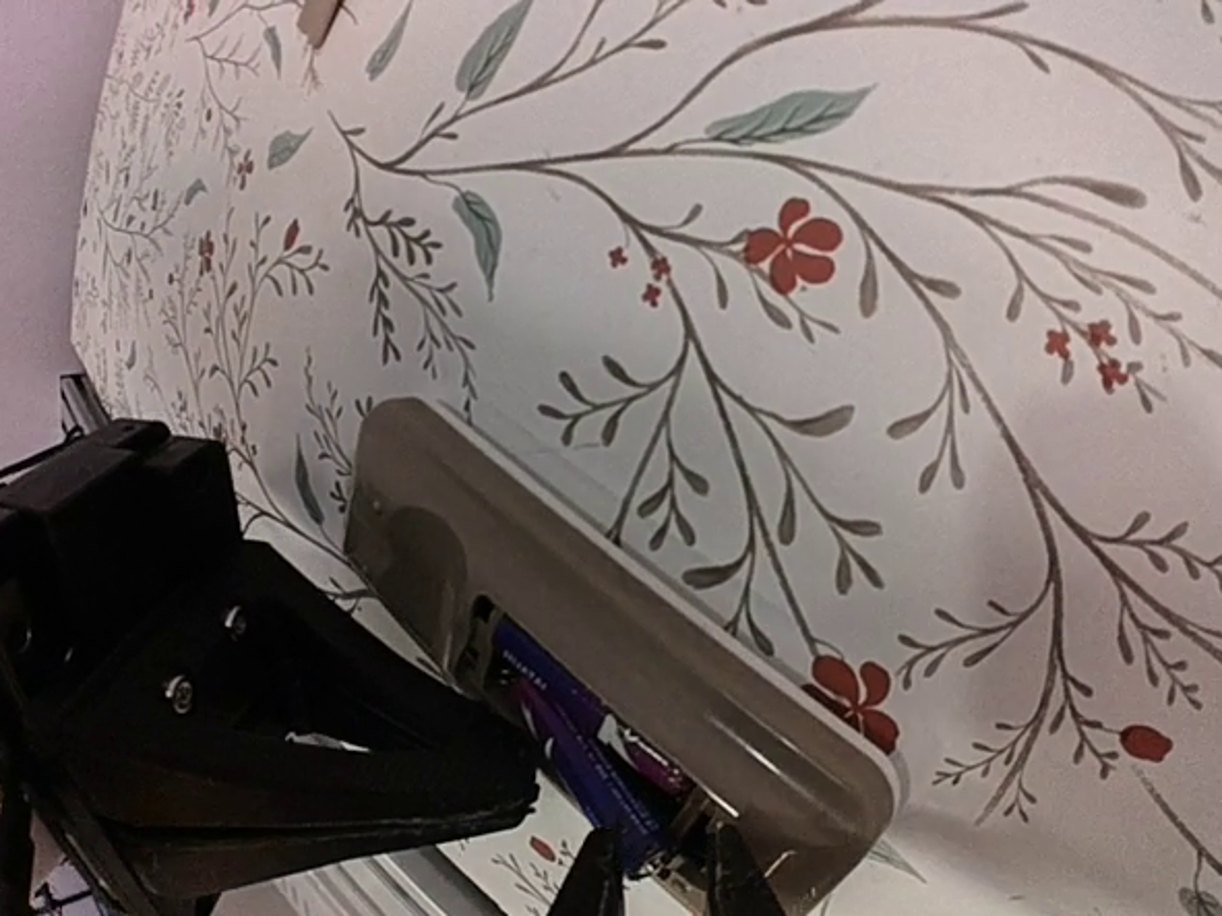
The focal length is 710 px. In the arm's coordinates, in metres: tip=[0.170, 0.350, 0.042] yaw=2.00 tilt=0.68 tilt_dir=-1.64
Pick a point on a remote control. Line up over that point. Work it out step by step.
Remote control: pixel (650, 631)
Where the gripper would land: (702, 817)
Gap right in the picture ≈ -0.014 m
Gap up in the picture ≈ 0.028 m
Picture right, in the arm's axes = (cos(yaw), sin(yaw)) = (cos(2.00), sin(2.00)) = (-0.416, 0.909)
Picture up, in the arm's axes = (-sin(yaw), cos(yaw)) = (-0.909, -0.416)
Move = gap right × picture right + gap up × picture up = -0.014 × (-0.416, 0.909) + 0.028 × (-0.909, -0.416) = (-0.020, -0.024) m
New position = tip + move = (0.170, 0.350) + (-0.020, -0.024) = (0.150, 0.326) m
Length of the move = √((-0.020)² + (-0.024)²) = 0.031 m
Already lined up (within 0.02 m)? 0.031 ≥ 0.02, so no
